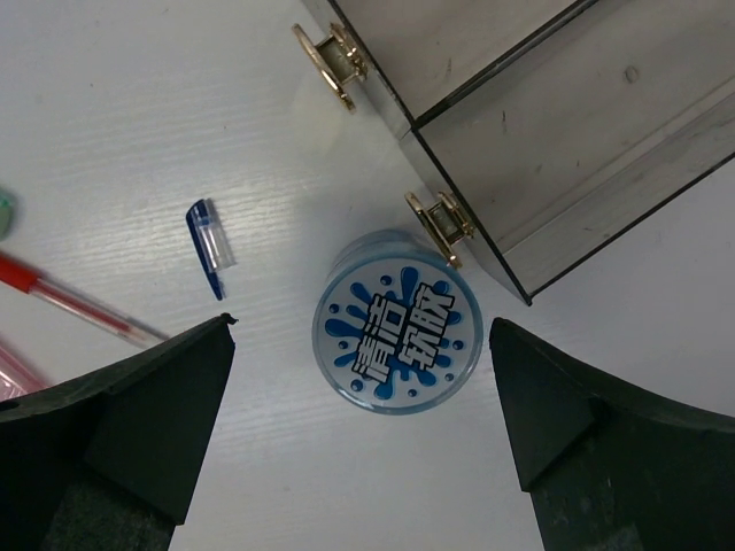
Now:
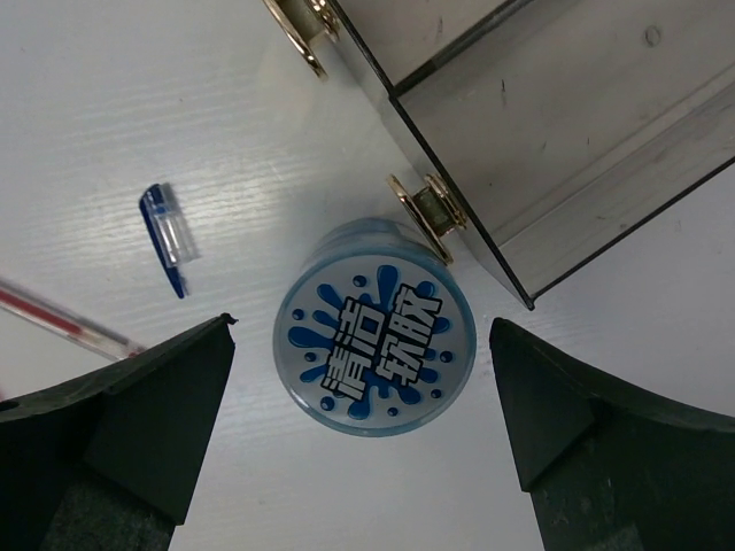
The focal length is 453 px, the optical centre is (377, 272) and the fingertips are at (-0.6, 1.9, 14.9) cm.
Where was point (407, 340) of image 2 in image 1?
[425, 330]
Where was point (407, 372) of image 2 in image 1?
[424, 358]
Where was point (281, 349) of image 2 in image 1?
[319, 338]
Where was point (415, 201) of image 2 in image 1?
[430, 214]
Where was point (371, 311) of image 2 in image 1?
[395, 306]
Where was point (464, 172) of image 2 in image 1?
[471, 189]
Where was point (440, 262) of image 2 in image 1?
[451, 265]
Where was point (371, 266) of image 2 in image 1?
[396, 268]
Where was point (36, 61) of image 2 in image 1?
[100, 94]
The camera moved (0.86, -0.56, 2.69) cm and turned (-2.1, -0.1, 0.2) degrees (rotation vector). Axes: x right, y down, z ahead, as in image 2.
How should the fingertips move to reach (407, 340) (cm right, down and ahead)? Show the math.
In image 1: (425, 330)
Lens distortion: small
Corrected for the turn = (425, 330) rotated by (2.1, 0.1, -0.2) degrees = (426, 313)
Parallax in y = 313 - 340 = -27 px
Pixels from centre = 313 - 272 = 41 px
Depth = (focal length * move down - pixels from centre * move ahead) / parallax = (453 * (-0.56) - 41 * 2.69) / (-27) = (-253.68 - 110.29) / (-27) = -363.97 / (-27) = 13.5 cm
Right of the camera = (x - centre x) * depth / focal length = (407 - 377) * 13.5 / 453 = 0.9 cm
Down from the camera = (y - centre y) * depth / focal length = (340 - 272) * 13.5 / 453 = 2.0 cm
From the fingertips = (right, down, depth) - fingertips = (0.9, 2.0, 13.5) - (-0.6, 1.9, 14.9) = (1.5, 0.1, -1.4) cm
If I closed now, would that point be between the fingertips? yes
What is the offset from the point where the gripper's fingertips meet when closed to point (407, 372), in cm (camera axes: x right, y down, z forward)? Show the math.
In image 1: (424, 358)
Lens distortion: small
Corrected for the turn = (424, 358) rotated by (2.1, 0.1, -0.2) degrees = (425, 341)
Parallax in y = 341 - 372 = -31 px
Pixels from centre = 341 - 272 = 69 px
Depth = (focal length * move down - pixels from centre * move ahead) / parallax = (453 * (-0.56) - 69 * 2.69) / (-31) = (-253.68 - 185.61) / (-31) = -439.29 / (-31) = 14.2 cm
Right of the camera = (x - centre x) * depth / focal length = (407 - 377) * 14.2 / 453 = 0.9 cm
Down from the camera = (y - centre y) * depth / focal length = (372 - 272) * 14.2 / 453 = 3.1 cm
From the fingertips = (right, down, depth) - fingertips = (0.9, 3.1, 14.2) - (-0.6, 1.9, 14.9) = (1.5, 1.2, -0.7) cm
If I closed now, would that point be between the fingertips? yes
